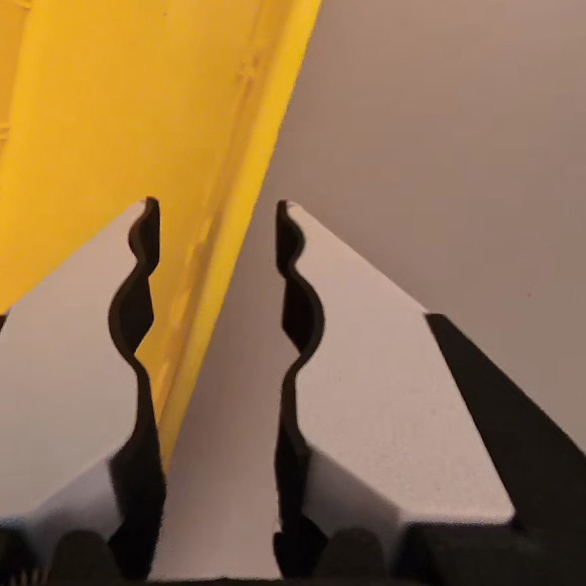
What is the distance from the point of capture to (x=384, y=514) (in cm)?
6.8

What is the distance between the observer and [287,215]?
4.90 inches

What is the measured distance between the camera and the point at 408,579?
0.072 meters

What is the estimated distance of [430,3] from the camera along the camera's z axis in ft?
0.587

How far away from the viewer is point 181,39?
17.7cm

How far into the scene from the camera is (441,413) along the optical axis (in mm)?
81

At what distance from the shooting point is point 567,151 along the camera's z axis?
199mm

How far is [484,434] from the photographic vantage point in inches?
3.09

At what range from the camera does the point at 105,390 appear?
78 millimetres
